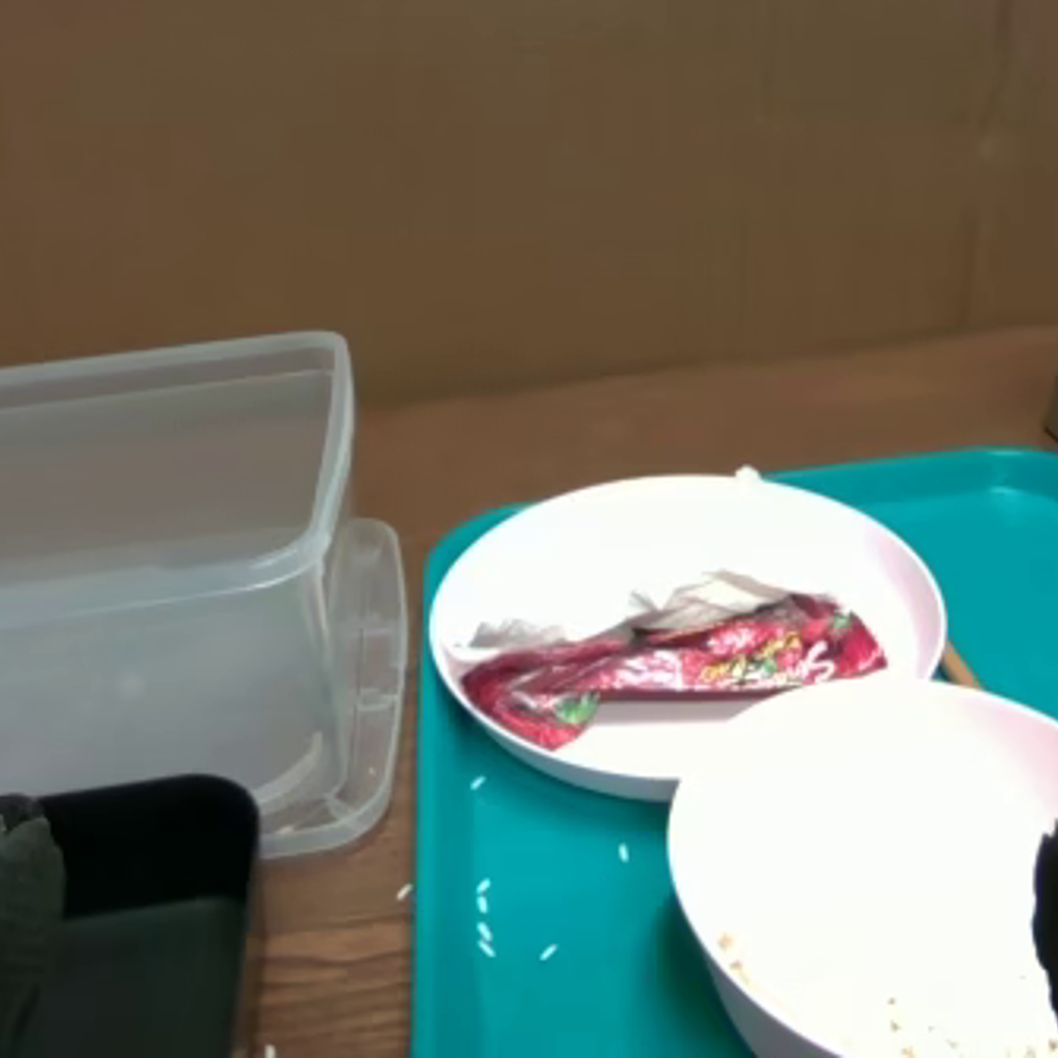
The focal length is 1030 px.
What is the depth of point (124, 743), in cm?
29.4
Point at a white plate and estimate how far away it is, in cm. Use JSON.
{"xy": [582, 547], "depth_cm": 44.1}
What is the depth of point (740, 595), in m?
0.362
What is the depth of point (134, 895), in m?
0.300
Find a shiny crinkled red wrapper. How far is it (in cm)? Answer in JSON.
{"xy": [797, 642], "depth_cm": 34.8}
